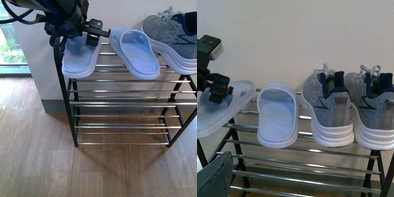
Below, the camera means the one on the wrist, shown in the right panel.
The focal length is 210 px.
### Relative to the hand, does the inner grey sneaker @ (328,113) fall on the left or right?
Right

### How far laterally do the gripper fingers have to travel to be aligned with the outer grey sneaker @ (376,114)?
11.6 cm right

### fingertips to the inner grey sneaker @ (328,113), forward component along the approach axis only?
25.1 cm

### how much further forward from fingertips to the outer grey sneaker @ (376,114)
23.3 cm

